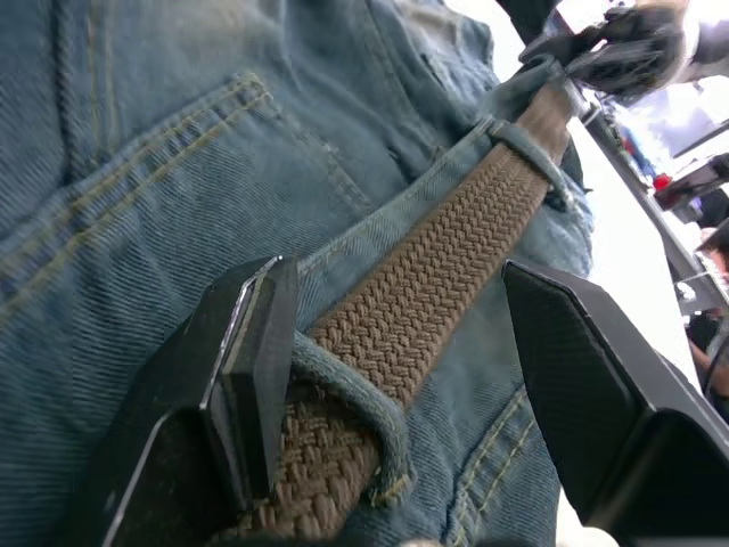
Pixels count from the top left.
Work out how far pixel [553, 430] is from pixel [411, 478]. Give it in m. Format: JSON
Answer:
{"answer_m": 0.046}
Estimate the distance between the camera and pixel [285, 520]. Give it in m. Format: JSON
Answer:
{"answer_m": 0.072}
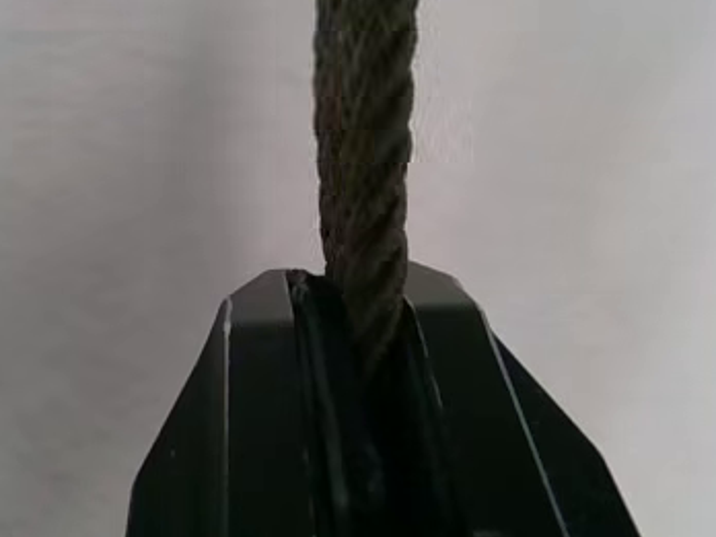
Work out how far pixel [229, 315] is from pixel [437, 381]. Give it in m. Format: JSON
Answer:
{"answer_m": 0.023}
Estimate the distance between the camera and pixel [229, 315]. Give it in m. Format: JSON
Answer:
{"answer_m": 0.077}
